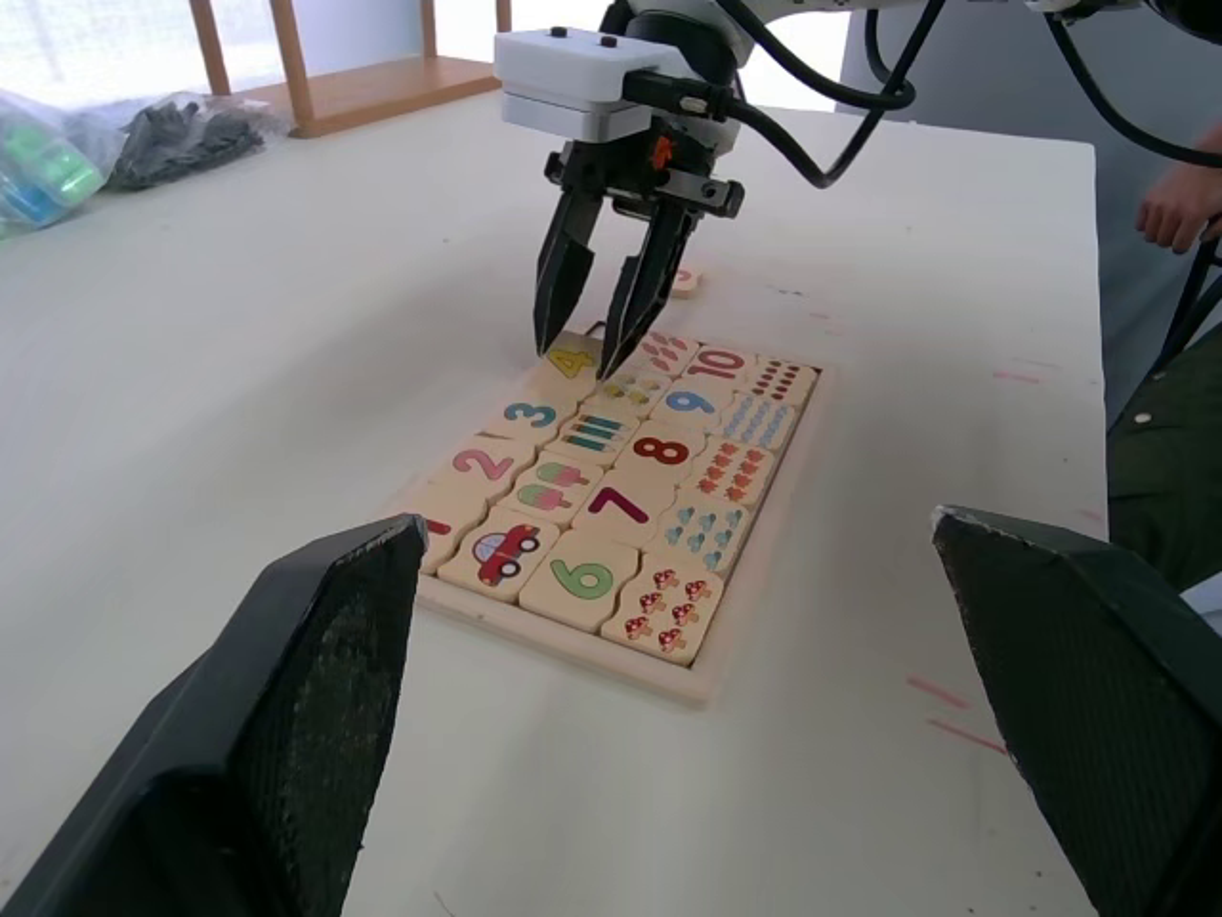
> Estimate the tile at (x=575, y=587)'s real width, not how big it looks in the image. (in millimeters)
27 mm
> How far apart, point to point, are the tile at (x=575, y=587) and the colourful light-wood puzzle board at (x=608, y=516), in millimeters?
34 mm
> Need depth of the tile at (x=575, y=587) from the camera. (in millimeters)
228 mm
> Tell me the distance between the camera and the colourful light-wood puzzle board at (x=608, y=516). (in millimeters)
255 mm
